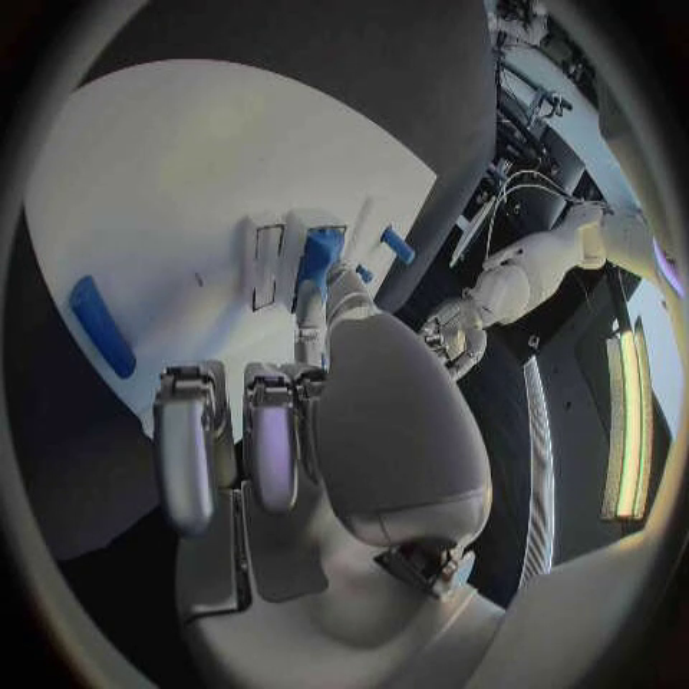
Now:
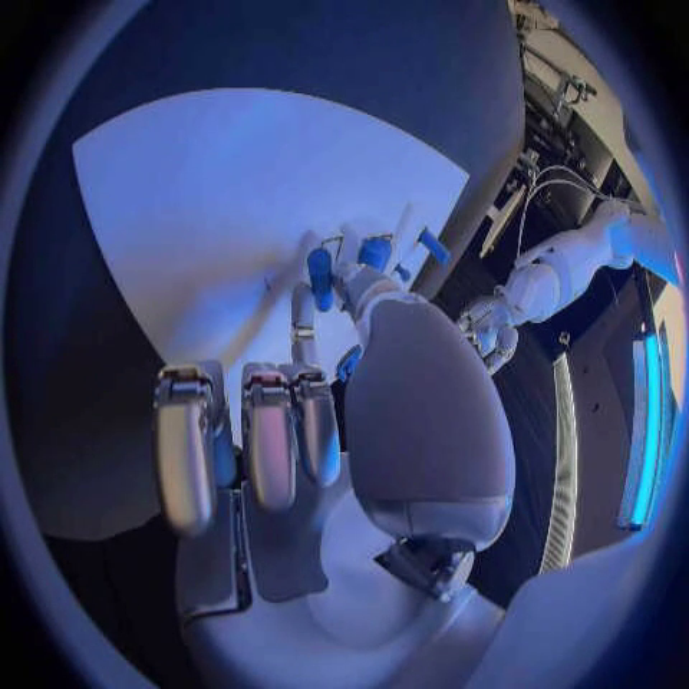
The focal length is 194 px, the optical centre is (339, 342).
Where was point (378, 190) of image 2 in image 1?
[330, 176]
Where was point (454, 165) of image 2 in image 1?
[423, 165]
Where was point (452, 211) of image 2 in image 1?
[419, 213]
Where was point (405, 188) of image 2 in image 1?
[364, 179]
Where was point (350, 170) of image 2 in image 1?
[296, 150]
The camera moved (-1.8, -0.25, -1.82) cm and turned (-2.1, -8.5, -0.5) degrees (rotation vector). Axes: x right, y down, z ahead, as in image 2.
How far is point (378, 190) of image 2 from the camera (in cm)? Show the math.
Same point in image 1: (330, 176)
Lens distortion: too large to triangulate
Depth by eye ≈ 13.1 cm
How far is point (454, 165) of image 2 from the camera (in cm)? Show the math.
Same point in image 1: (423, 165)
Lens distortion: too large to triangulate
Depth by eye ≈ 17.3 cm
